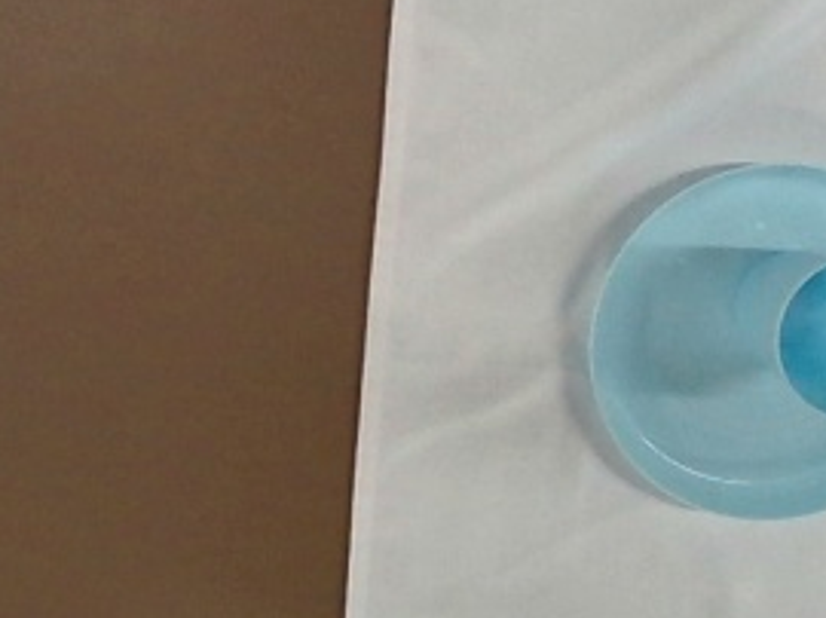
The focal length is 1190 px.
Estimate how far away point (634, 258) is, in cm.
60.5
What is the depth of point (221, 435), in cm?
63.4
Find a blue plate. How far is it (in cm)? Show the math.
Location: (741, 448)
Edge pixels: (772, 166), (772, 515)
Span in the image = 515 - 166 = 349 px
Real span ~ 18.3 cm
Depth = focal length * real span / span in the image = 1190 * 18.3 / 349 = 62.4 cm
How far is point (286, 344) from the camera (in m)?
0.62
